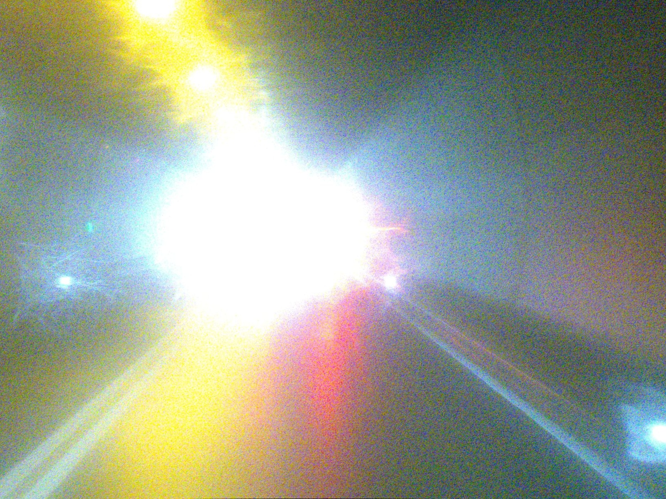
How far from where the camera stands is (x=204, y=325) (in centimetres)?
2065

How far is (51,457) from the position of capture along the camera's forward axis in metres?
9.04

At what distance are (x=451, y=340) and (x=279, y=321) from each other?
9.08 meters

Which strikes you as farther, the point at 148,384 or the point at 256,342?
the point at 256,342

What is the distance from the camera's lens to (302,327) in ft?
87.6

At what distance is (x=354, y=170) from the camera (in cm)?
2682

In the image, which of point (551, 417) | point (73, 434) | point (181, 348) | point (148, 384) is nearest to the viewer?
point (73, 434)

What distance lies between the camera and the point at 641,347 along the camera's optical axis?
14406mm

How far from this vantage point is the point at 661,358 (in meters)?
13.7

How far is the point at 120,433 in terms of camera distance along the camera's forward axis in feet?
34.3

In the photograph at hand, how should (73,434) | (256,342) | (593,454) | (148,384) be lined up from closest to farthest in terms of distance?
1. (593,454)
2. (73,434)
3. (148,384)
4. (256,342)

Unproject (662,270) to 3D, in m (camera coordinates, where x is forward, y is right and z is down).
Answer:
(14.19, 3.27, 0.21)

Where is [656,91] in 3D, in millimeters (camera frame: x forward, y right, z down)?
(14316, 3234, -1571)

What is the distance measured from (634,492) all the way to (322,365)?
18.8m

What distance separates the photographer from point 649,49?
45.9 ft

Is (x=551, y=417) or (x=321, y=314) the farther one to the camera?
(x=321, y=314)

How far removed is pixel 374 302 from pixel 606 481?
61.3 feet

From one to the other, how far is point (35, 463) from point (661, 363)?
6641 mm

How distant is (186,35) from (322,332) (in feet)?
19.9

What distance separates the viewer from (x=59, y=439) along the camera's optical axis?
9.86 metres

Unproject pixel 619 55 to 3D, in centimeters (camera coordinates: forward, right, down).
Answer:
(1591, 318, -215)

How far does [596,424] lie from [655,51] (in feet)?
17.2

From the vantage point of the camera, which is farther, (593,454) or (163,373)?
(163,373)
